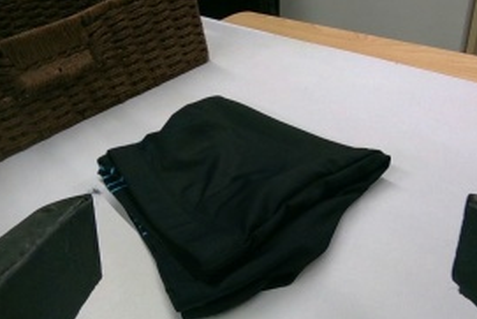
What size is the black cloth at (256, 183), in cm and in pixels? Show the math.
Physical size ≈ 16.7 cm
Opposite edges: (148, 245), (332, 141)
Size in the image = √((332 − 148)² + (245 − 141)²) = 211 px
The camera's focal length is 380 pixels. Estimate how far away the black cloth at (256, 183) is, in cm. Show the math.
Distance from the camera = focal length × physical size / size in the image = 380 × 16.7 / 211 = 30.1 cm
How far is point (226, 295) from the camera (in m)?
0.231
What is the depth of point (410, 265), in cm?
23.0
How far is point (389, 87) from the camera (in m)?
0.390
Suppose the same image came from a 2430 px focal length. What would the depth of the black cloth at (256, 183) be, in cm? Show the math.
Distance from the camera = focal length × physical size / size in the image = 2430 × 16.7 / 211 = 192.3 cm
